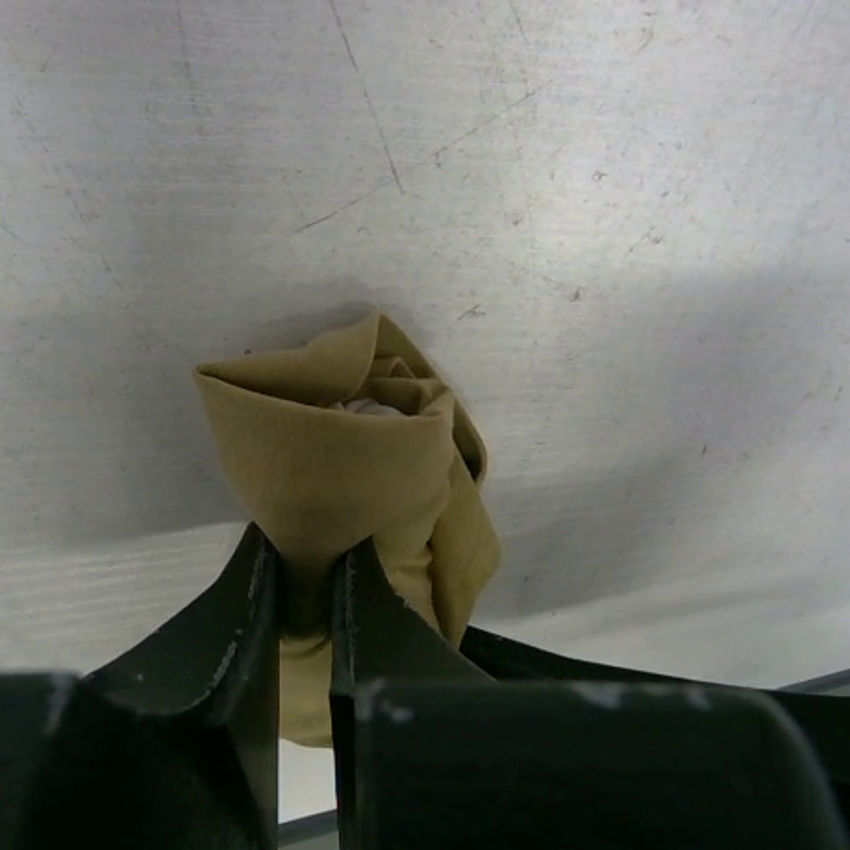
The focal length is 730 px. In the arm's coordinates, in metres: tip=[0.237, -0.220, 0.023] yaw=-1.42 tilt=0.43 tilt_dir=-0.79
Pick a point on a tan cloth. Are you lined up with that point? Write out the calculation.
Tan cloth: at (328, 476)
Going straight down, the gripper lands at: (298, 495)
Gap right in the image ≈ -0.002 m
Gap up in the image ≈ 0.026 m
Image right, in the arm's axes = (cos(yaw), sin(yaw)) = (cos(-1.42), sin(-1.42)) = (0.150, -0.989)
Image up, in the arm's axes = (-sin(yaw), cos(yaw)) = (0.989, 0.150)
Move = gap right · image right + gap up · image up = -0.002 · (0.150, -0.989) + 0.026 · (0.989, 0.150) = (0.025, 0.006) m
New position = tip + move = (0.237, -0.220) + (0.025, 0.006) = (0.262, -0.214) m
Length of the move = √(0.025² + 0.006²) = 0.026 m
Lined up (within 0.02 m)? 0.026 ≥ 0.02, so no
